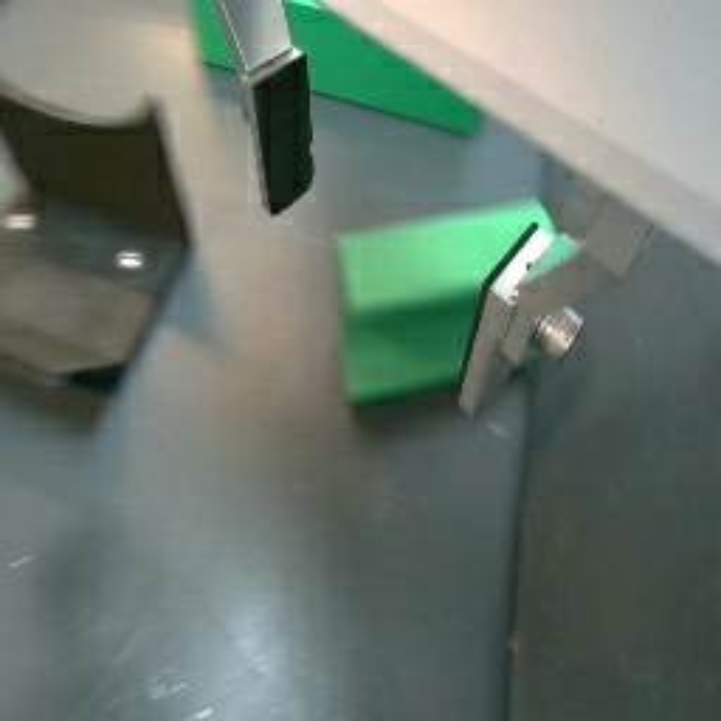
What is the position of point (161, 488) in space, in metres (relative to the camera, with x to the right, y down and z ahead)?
(-0.089, 0.045, 0.205)

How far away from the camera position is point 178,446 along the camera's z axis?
215 mm

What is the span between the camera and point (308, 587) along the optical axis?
0.189m

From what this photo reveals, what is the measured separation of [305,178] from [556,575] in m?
0.155

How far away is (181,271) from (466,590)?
204 mm

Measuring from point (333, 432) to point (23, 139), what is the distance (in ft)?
0.728

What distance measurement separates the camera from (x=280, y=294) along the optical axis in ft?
0.846

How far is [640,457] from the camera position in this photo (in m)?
0.170

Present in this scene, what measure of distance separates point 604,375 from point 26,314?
296 mm

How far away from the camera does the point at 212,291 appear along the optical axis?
0.257 meters

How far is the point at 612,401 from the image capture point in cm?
18.9

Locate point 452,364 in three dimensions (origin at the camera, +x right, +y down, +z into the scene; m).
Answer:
(0.051, 0.002, 0.224)

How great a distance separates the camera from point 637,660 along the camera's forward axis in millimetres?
142

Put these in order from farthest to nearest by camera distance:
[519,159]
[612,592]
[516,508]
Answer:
[519,159] → [516,508] → [612,592]

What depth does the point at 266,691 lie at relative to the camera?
17.1 cm

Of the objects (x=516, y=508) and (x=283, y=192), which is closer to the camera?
(x=283, y=192)

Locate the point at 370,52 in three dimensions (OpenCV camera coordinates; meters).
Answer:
(0.013, -0.166, 0.313)

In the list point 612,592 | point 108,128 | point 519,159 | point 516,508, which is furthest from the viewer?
point 519,159

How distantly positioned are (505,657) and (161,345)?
8.00 inches

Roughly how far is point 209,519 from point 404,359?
109 mm

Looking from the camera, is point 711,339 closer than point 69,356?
Yes

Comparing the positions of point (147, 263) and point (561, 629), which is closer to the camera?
point (561, 629)

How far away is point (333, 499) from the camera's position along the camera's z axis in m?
0.206
